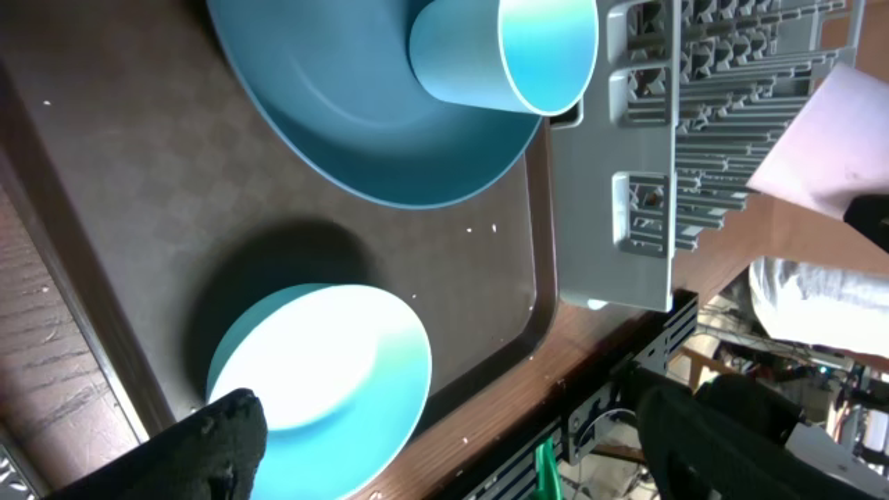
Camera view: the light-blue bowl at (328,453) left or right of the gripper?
Easy: left.
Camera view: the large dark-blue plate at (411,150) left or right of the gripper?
Easy: left.
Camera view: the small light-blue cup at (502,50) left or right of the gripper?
Easy: right.
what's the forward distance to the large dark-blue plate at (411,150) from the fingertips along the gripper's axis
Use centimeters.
20.0 cm or so.
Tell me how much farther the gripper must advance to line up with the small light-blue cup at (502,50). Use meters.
Close to 0.144 m.
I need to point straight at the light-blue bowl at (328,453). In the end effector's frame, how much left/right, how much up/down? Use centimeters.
The gripper should go 6.8 cm to the left and 14.7 cm down.
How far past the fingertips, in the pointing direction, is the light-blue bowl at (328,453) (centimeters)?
It's 11.1 cm.
